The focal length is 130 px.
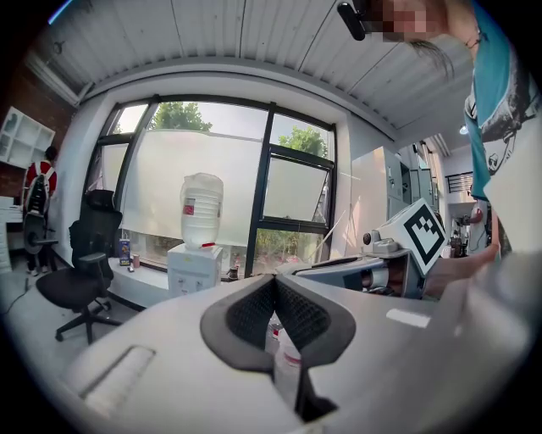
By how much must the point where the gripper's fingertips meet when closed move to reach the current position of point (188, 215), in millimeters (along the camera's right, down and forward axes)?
(-501, -49, 557)

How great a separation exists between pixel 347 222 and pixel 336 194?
1.309 feet

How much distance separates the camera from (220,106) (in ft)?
4.118

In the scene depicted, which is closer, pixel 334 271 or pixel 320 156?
pixel 334 271

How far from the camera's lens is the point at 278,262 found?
4.967 ft

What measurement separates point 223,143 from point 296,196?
102.0cm

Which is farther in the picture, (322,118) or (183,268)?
(322,118)

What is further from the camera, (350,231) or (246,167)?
(246,167)

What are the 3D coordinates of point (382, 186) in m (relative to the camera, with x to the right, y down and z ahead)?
(0.915, -0.236, 0.861)

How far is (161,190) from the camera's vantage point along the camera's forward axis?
1110 mm

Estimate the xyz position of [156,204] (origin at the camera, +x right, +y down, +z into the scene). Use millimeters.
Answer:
(-1259, -112, 1096)

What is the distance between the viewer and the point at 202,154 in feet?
3.976

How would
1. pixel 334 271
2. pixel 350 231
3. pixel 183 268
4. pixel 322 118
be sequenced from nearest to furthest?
pixel 334 271 < pixel 183 268 < pixel 350 231 < pixel 322 118

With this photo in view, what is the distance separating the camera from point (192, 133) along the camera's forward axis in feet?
3.871

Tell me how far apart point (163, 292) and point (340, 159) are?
2.306m

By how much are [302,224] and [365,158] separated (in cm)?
94.4

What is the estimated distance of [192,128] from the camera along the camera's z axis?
3.919ft

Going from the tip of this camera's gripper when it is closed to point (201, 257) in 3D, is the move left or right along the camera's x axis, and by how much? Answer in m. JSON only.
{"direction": "left", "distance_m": 0.405}

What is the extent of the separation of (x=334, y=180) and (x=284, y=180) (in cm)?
63.3

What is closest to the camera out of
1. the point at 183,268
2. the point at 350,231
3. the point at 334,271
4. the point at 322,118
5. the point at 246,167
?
the point at 334,271

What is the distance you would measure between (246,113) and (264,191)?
1.058 meters

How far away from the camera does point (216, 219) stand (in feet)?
2.522

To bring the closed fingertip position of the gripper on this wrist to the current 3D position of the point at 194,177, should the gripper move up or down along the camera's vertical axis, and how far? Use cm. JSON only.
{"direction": "up", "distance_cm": 27.4}

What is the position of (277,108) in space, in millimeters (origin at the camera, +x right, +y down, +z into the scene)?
(59, -1385, 1366)

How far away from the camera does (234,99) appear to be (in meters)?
1.251

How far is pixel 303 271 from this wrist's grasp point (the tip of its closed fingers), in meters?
0.046

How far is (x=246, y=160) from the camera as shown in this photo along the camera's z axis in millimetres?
1313
